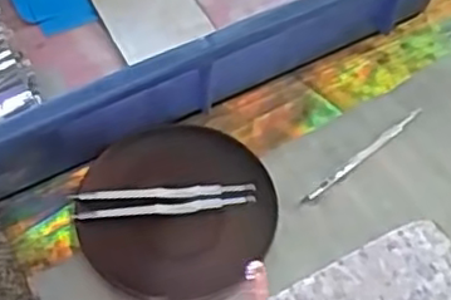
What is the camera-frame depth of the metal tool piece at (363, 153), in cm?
46.5
